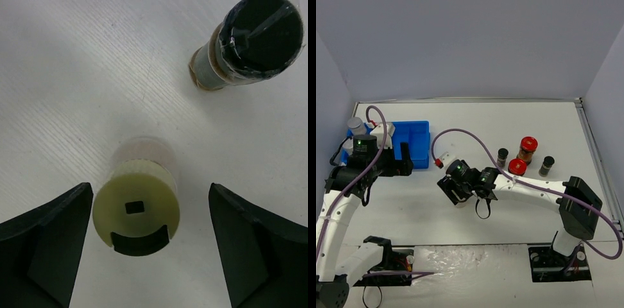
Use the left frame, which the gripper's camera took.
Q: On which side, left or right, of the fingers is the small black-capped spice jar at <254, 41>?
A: right
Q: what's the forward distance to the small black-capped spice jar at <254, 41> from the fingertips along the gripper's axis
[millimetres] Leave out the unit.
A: 39
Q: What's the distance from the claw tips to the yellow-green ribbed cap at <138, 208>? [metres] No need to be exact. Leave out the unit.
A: 0.02
